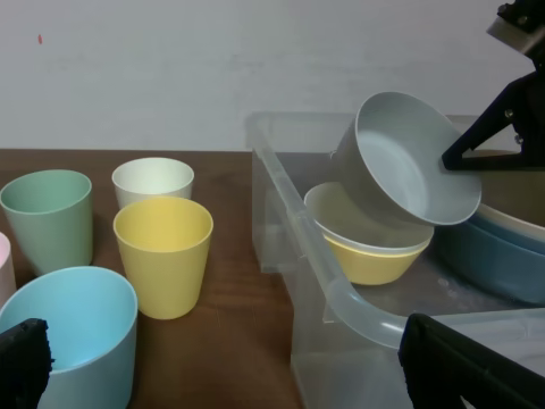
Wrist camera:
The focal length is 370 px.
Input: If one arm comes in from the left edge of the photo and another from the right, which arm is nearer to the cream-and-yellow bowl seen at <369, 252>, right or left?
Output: Right.
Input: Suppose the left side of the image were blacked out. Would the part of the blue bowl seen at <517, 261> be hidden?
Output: No.
